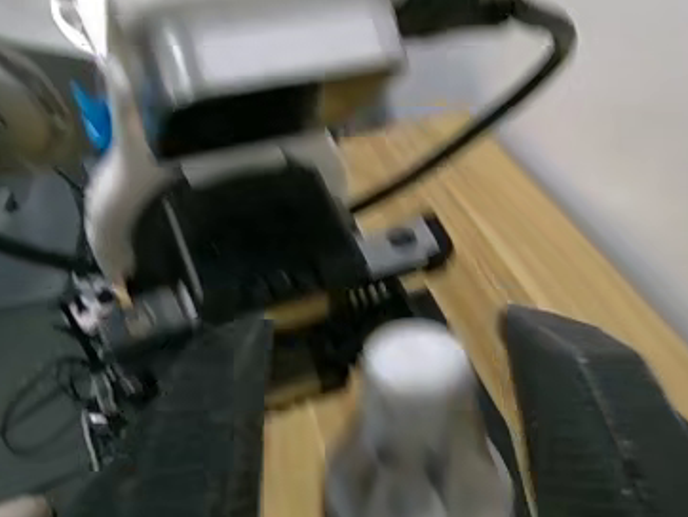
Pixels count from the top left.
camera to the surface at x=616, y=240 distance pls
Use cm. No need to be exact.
Depth: 46 cm.
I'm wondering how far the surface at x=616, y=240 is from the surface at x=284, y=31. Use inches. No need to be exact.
Roughly 16 in in a straight line.
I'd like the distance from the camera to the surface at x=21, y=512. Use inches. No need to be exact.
About 40 in from the camera.
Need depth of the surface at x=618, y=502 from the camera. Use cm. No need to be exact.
The depth is 6 cm.
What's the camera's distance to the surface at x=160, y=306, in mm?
The camera is 157 mm from the surface at x=160, y=306.
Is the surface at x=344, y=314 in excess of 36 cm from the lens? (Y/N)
N
